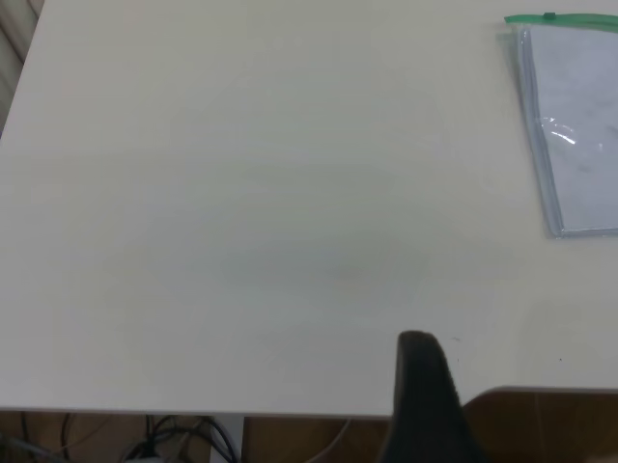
Does this frame include the bag? Write 1 for yes and 0 for no.
1
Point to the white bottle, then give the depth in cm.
Not visible.
the depth at the surface at <352, 78>? [cm]
Roughly 59 cm.
Estimate how far from the lens the surface at <404, 240> is. [cm]
Roughly 51 cm.
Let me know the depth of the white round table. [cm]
Not in view.
